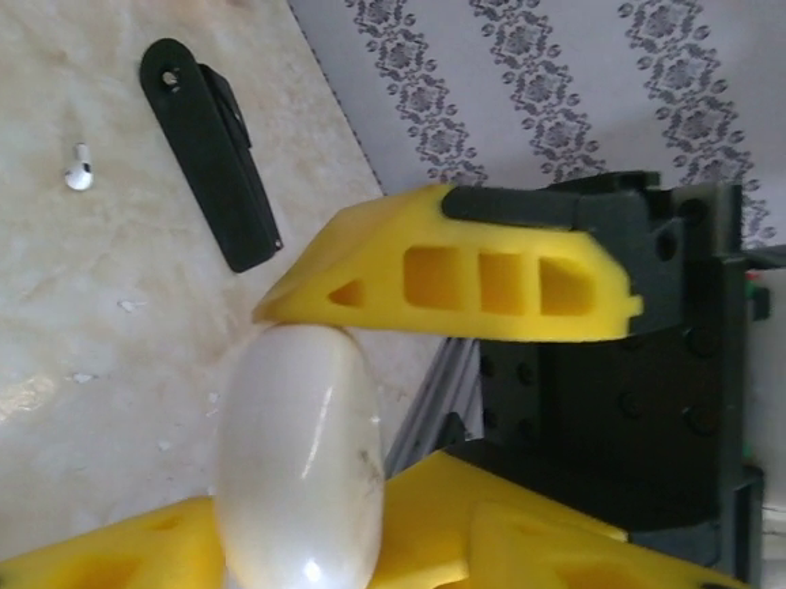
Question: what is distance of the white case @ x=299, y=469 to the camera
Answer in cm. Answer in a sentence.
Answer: Measured from the camera, the white case @ x=299, y=469 is 7.3 centimeters away.

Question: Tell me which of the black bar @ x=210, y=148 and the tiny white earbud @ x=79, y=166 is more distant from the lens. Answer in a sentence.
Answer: Of the black bar @ x=210, y=148 and the tiny white earbud @ x=79, y=166, the one sitting further away is the black bar.

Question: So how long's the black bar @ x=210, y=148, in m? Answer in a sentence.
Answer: A ruler laid along the black bar @ x=210, y=148 would read about 0.156 meters.

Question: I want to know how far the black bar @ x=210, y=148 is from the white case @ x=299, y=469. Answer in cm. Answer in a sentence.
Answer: Between the black bar @ x=210, y=148 and the white case @ x=299, y=469, the distance is 32.7 centimeters.

